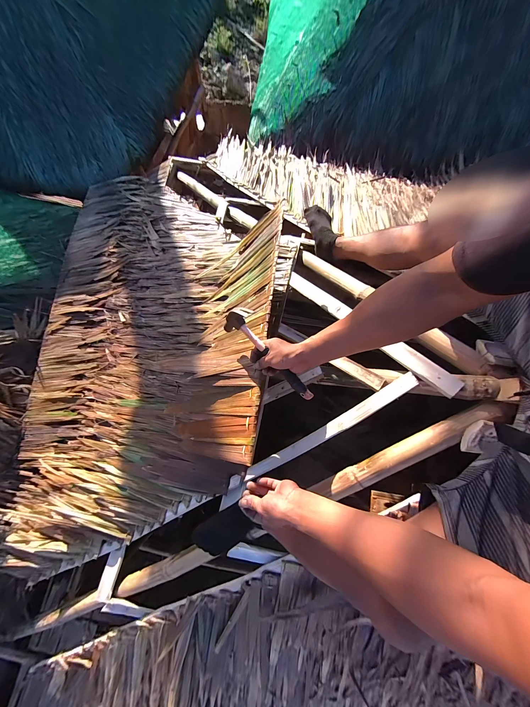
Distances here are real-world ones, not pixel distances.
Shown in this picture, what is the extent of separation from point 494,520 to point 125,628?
1280mm

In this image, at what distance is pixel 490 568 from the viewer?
0.236 metres

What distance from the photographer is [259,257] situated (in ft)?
2.411

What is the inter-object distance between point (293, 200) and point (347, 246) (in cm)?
58.4

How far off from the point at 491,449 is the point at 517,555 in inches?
9.95

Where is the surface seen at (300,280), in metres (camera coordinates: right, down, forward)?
(0.121, -0.246, 0.809)

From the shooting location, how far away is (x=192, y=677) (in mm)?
743

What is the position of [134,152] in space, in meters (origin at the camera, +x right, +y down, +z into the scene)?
(-1.158, -1.777, 2.111)

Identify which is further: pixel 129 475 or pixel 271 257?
pixel 129 475

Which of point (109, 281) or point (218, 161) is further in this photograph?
point (218, 161)

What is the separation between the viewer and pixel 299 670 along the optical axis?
709mm

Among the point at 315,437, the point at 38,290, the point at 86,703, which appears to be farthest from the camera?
the point at 38,290

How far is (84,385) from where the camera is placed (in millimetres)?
1255

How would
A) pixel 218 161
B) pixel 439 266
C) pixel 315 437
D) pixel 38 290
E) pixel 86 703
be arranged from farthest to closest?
pixel 218 161 → pixel 38 290 → pixel 86 703 → pixel 315 437 → pixel 439 266

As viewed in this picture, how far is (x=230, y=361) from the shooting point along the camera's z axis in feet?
1.956

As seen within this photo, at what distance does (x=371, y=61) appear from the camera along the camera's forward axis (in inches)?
66.49

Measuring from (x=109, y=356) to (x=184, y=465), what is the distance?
0.796m

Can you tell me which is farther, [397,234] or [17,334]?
[17,334]

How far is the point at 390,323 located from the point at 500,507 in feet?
0.941

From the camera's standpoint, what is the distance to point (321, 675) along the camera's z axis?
0.727 meters

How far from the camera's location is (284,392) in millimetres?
704

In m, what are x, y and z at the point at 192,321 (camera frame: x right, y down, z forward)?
(-0.302, -0.135, 0.988)

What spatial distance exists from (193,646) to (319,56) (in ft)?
11.124
